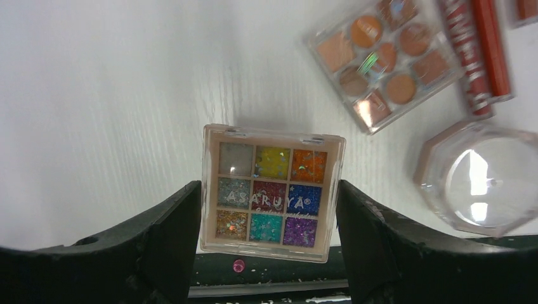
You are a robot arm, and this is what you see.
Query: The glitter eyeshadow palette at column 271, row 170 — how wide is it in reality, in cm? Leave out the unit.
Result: 6.6
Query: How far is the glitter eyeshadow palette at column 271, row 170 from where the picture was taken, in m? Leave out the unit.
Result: 0.134
